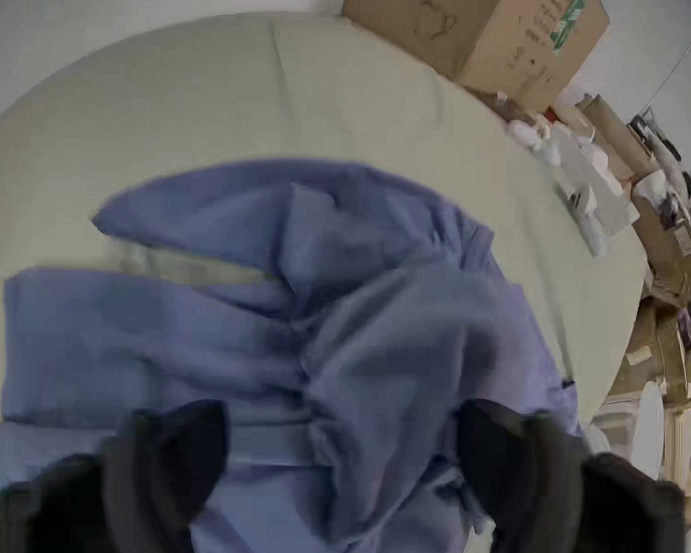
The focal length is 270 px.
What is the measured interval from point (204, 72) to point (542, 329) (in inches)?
20.92

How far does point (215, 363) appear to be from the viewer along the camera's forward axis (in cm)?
12.9

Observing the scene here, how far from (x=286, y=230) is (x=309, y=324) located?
5.9 cm

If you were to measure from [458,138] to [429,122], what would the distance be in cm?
4.5

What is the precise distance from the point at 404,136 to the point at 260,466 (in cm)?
33.3

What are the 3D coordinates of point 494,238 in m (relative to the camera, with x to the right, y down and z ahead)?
(0.151, -0.039, 0.242)

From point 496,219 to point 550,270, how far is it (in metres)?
0.092

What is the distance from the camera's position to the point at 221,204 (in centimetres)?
16.2

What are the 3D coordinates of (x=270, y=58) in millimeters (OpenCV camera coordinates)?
(-117, -353, 325)

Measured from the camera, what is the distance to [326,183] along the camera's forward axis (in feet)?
0.618

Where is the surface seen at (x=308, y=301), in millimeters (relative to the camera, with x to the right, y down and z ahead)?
(-22, 15, 158)

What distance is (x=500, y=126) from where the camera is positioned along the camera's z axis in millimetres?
410

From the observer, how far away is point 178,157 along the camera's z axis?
199mm

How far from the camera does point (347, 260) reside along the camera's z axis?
0.526 ft

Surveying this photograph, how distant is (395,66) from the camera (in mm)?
410

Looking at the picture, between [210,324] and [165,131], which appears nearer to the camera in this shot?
[210,324]

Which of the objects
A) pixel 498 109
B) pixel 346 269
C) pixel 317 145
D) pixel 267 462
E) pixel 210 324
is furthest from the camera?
pixel 498 109

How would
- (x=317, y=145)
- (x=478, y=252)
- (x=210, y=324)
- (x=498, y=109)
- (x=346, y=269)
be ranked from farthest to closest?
(x=498, y=109), (x=317, y=145), (x=478, y=252), (x=346, y=269), (x=210, y=324)

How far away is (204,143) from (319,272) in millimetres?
181

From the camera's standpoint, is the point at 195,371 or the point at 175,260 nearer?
the point at 195,371

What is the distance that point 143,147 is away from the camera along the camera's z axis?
0.197 metres

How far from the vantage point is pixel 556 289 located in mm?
241

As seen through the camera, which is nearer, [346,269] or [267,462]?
[267,462]
